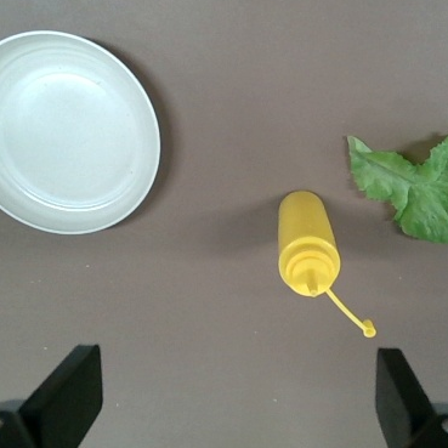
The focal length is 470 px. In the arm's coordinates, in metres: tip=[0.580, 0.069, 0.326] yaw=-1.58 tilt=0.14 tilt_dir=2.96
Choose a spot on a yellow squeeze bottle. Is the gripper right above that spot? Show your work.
Yellow squeeze bottle: pixel (310, 261)
Going straight down, the gripper lands at: (267, 166)
Gap right in the image ≈ 0.034 m
Gap up in the image ≈ -0.042 m
Image right, in the arm's axes = (cos(yaw), sin(yaw)) = (cos(-1.58), sin(-1.58)) = (-0.009, -1.000)
Image up, in the arm's axes = (-sin(yaw), cos(yaw)) = (1.000, -0.009)
Move = gap right × image right + gap up × image up = 0.034 × (-0.009, -1.000) + (-0.042) × (1.000, -0.009) = (-0.042, -0.034) m
New position = tip + move = (0.580, 0.069) + (-0.042, -0.034) = (0.538, 0.035) m
Length of the move = √((-0.042)² + (-0.034)²) = 0.054 m
Lined up (within 0.02 m)? 0.054 ≥ 0.02, so no
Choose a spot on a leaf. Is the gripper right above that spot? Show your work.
Leaf: pixel (444, 198)
Going straight down, the gripper lands at: (267, 166)
Gap right in the image ≈ 0.180 m
Gap up in the image ≈ -0.032 m
Image right, in the arm's axes = (cos(yaw), sin(yaw)) = (cos(-1.58), sin(-1.58)) = (-0.009, -1.000)
Image up, in the arm's axes = (-sin(yaw), cos(yaw)) = (1.000, -0.009)
Move = gap right × image right + gap up × image up = 0.180 × (-0.009, -1.000) + (-0.032) × (1.000, -0.009) = (-0.034, -0.180) m
New position = tip + move = (0.580, 0.069) + (-0.034, -0.180) = (0.546, -0.111) m
Length of the move = √((-0.034)² + (-0.180)²) = 0.183 m
Lined up (within 0.02 m)? 0.183 ≥ 0.02, so no
